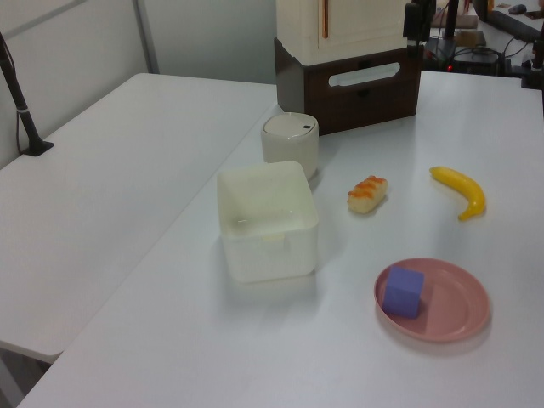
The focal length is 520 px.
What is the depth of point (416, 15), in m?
0.921
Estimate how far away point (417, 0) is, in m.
0.936
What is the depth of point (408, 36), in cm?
94.4
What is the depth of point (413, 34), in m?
0.941
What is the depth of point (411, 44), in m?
0.970
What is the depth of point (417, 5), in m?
0.915
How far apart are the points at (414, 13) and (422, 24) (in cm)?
4.0
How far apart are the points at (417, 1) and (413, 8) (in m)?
0.030
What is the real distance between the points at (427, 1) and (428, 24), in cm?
7.8
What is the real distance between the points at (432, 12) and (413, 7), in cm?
10.0
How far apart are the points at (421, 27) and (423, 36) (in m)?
0.099
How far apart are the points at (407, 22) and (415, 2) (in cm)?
4.2
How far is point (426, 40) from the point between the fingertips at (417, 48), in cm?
4.5
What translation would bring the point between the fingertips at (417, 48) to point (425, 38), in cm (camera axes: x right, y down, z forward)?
2.3, -2.8, 2.6
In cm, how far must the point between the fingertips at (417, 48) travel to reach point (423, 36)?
4.5
